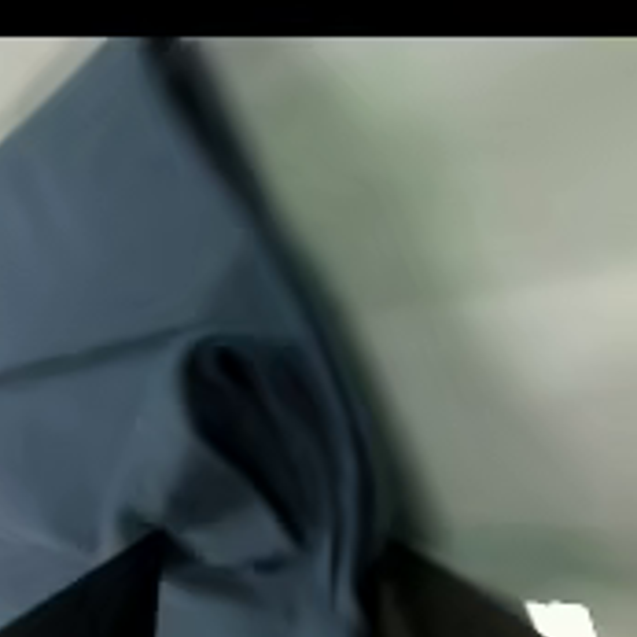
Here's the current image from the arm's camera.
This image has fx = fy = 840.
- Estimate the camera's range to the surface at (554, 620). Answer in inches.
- It's roughly 6.2 in from the lens.
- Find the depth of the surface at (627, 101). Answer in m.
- Close to 0.115 m.
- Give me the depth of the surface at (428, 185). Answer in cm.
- I'd say 13.6 cm.
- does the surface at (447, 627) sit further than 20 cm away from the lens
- No.
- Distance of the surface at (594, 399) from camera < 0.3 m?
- Yes.
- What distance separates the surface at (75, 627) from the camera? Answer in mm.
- Its depth is about 133 mm.
